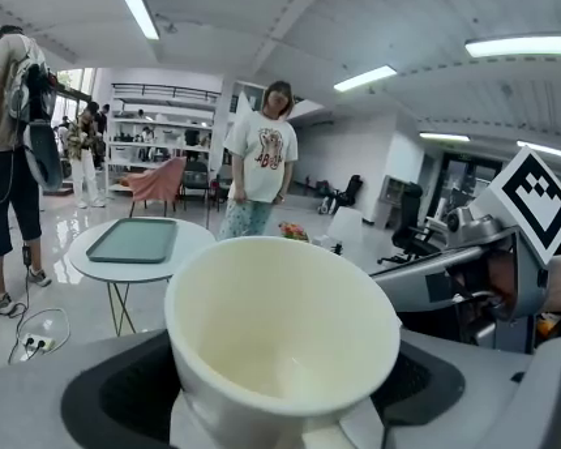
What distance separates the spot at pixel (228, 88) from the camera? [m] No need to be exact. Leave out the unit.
3.4
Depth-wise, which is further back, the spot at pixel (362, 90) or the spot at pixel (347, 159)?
spot at pixel (347, 159)
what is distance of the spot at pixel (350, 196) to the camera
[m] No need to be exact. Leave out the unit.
4.9
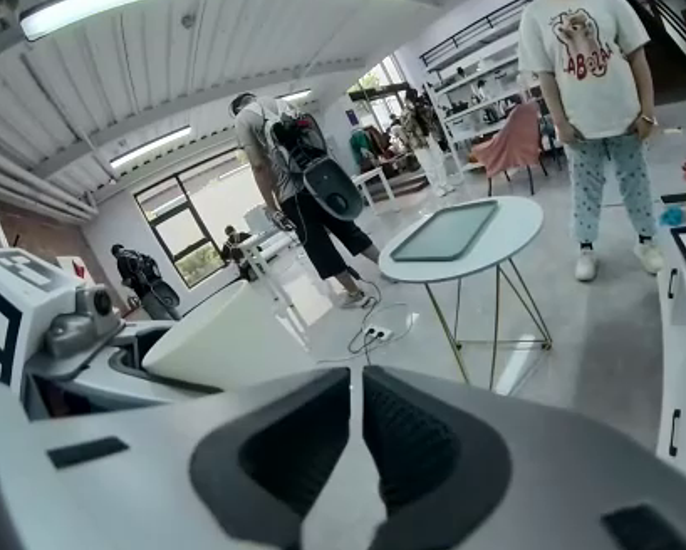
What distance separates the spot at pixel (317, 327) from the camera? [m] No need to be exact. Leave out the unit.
2.0
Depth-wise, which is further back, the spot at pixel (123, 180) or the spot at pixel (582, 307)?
spot at pixel (123, 180)
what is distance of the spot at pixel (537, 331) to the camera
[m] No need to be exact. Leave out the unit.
0.9
